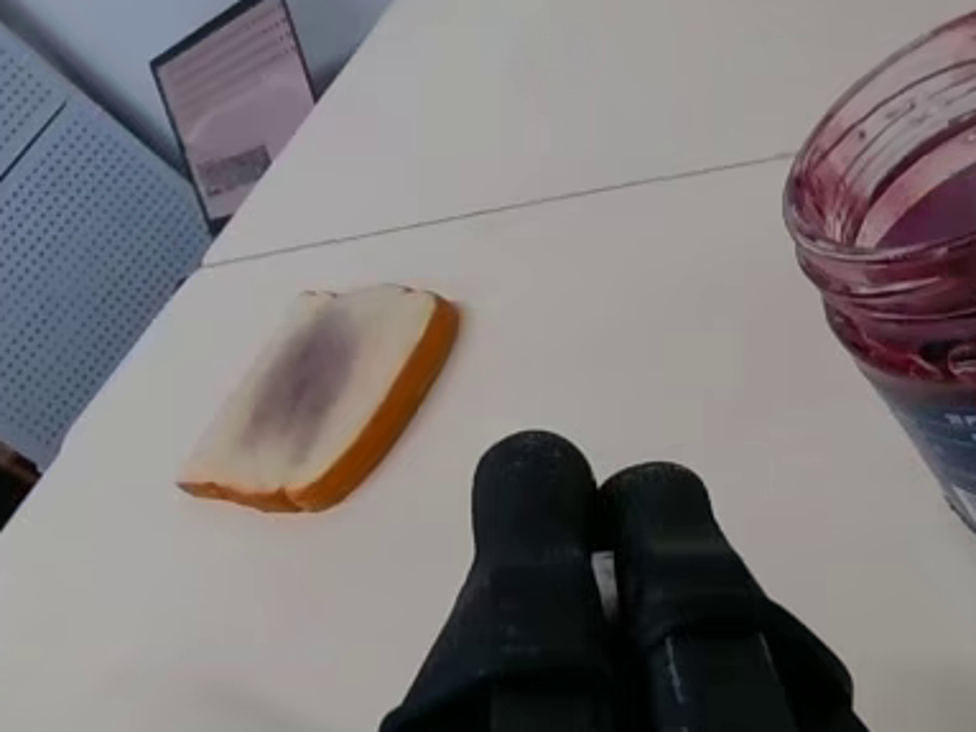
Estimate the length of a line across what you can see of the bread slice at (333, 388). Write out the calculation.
True size: about 10.6 cm
Edges: (252, 505), (402, 289)
Size in pixels = sqrt((402 - 252)^2 + (505 - 289)^2) = 263 px
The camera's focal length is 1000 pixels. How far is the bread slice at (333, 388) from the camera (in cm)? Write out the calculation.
Distance from the camera = focal length * true size / size in pixels = 1000 * 10.6 / 263 = 40.3 cm
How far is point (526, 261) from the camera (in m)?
0.382
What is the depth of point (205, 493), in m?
0.432
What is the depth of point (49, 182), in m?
1.488
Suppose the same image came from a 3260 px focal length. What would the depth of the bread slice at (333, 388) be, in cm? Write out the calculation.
Distance from the camera = focal length * true size / size in pixels = 3260 * 10.6 / 263 = 131.4 cm
